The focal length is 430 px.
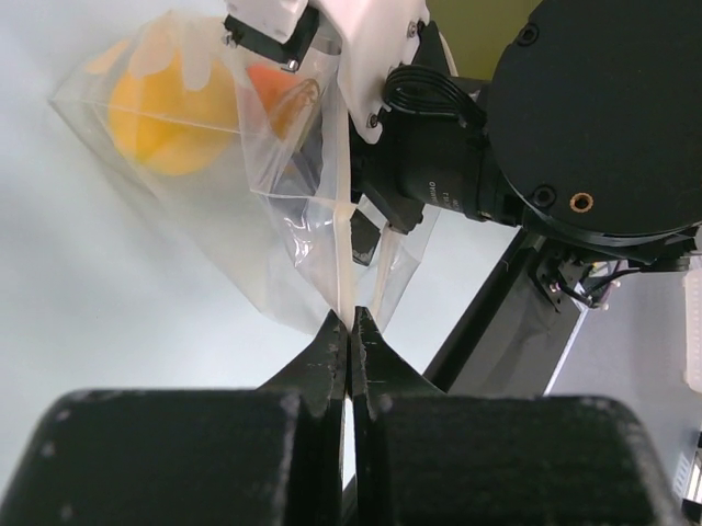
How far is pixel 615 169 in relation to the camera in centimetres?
12.5

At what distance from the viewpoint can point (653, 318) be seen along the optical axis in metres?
0.642

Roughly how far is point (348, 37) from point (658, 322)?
2.393 feet

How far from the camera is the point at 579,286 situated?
528 millimetres

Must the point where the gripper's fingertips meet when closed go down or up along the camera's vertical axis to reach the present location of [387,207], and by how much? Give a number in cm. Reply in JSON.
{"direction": "up", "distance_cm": 4.3}

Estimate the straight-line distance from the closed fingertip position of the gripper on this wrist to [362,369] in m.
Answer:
0.059

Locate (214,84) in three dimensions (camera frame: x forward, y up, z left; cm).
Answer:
(28.4, 11.7, 9.2)

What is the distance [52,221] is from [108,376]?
0.094 m

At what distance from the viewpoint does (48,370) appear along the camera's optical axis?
23.3cm

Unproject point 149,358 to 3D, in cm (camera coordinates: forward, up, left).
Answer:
(26.1, -6.0, 12.5)

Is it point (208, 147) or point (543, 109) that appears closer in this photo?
point (543, 109)

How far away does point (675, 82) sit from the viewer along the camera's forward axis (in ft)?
0.371

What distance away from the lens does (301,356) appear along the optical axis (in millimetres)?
99

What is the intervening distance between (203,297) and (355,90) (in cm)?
19.3

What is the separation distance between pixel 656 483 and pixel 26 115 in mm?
308

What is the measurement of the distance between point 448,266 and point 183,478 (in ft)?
1.327

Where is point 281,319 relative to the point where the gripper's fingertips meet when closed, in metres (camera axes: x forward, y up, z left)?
(0.164, -0.025, 0.050)

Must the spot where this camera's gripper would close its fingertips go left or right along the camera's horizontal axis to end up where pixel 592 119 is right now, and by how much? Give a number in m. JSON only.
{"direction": "right", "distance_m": 0.073}

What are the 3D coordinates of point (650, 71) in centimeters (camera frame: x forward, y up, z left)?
(11.6, 5.2, -8.2)

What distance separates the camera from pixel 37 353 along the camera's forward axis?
23.1cm

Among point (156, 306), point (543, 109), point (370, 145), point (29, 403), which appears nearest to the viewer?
point (543, 109)

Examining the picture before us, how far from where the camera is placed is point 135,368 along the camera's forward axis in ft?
0.842

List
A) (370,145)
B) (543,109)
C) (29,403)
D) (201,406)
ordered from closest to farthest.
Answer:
(201,406) < (543,109) < (370,145) < (29,403)

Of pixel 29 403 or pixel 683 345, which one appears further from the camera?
pixel 683 345

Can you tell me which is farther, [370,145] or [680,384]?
[680,384]

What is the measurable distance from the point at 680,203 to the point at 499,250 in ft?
1.177

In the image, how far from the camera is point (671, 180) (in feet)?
0.385
